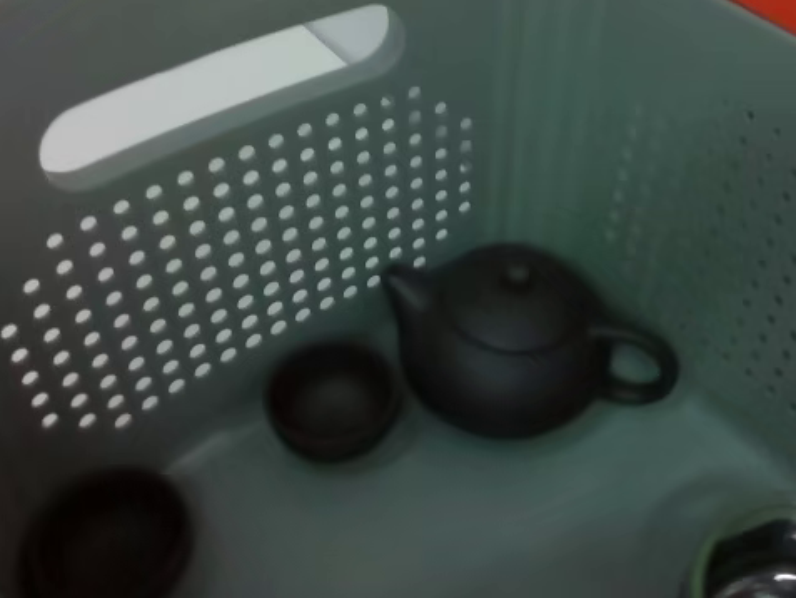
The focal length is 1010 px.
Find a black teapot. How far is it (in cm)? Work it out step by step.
Pixel: (508, 338)
Endpoints: (513, 245), (554, 426)
Size in the image = sqrt((554 - 513)^2 + (426 - 245)^2) = 186 px
True size: about 7.2 cm
Distance = focal length * true size / size in the image = 1010 * 7.2 / 186 = 39.1 cm
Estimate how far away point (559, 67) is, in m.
0.351
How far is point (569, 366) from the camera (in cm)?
36.5
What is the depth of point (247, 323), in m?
0.358
